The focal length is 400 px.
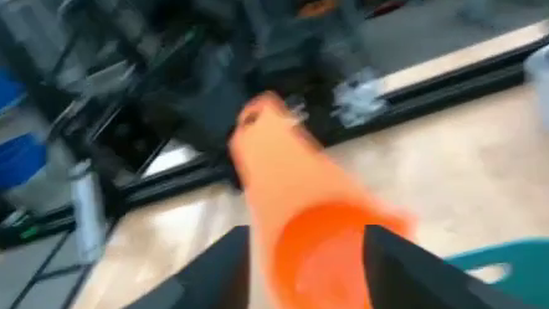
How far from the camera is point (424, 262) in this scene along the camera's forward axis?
80 mm

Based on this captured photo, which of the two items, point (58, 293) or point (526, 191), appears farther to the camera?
point (58, 293)

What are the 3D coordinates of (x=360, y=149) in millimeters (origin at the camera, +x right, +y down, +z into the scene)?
(113, -6, 533)

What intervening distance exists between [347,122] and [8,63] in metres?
0.458

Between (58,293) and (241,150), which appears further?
(58,293)

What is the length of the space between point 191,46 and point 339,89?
338mm

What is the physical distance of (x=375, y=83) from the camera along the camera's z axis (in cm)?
65.9

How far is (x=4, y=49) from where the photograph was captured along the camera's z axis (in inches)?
20.13

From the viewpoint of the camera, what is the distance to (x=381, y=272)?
9.0 centimetres

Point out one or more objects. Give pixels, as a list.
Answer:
- orange bowl (321, 269)

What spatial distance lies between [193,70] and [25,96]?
0.412 meters

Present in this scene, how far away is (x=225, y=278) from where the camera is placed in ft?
0.238

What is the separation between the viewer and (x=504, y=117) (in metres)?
0.470

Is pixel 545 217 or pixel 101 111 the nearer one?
pixel 101 111

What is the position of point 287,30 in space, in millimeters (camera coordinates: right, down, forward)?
(16, -155, 510)

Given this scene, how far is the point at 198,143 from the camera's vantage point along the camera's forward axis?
0.917 ft

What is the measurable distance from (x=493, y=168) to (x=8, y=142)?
3.868 metres

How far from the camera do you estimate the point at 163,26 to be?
0.837ft
